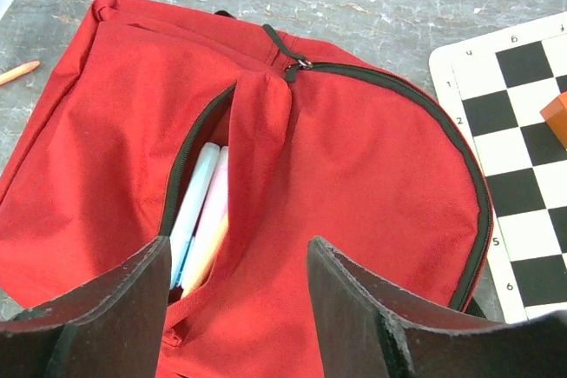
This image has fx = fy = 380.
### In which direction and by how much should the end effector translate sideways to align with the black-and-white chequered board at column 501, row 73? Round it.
0.24m to the right

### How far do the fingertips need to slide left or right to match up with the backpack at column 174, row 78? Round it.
0.05m to the left

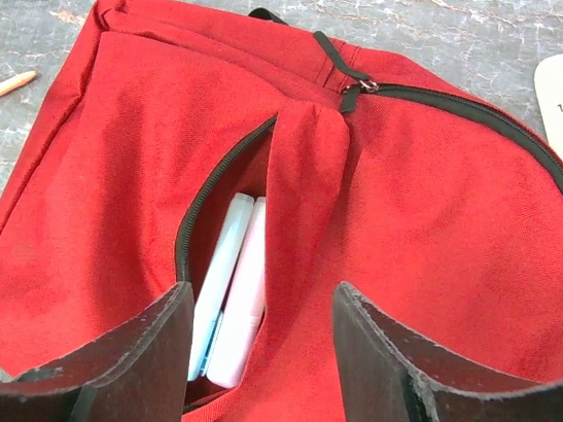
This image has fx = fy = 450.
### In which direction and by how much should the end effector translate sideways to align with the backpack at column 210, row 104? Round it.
0.03m to the left

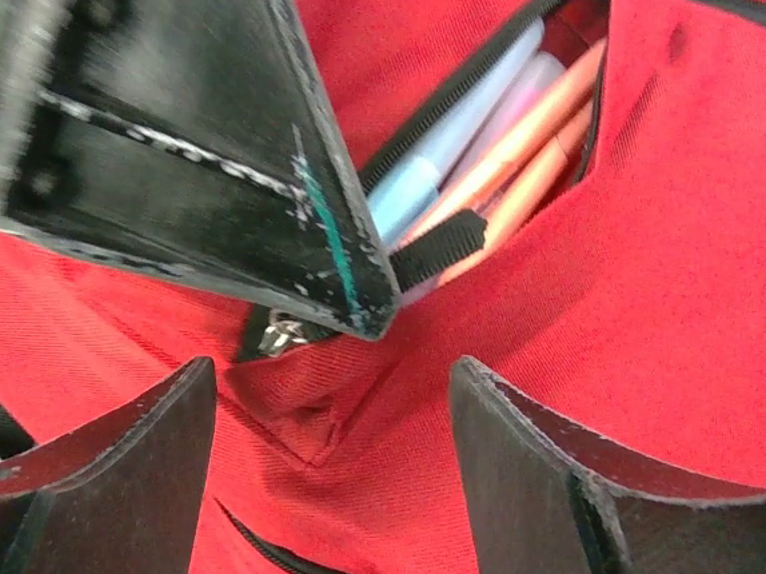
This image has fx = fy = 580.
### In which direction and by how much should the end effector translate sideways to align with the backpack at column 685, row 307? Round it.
0.13m to the right

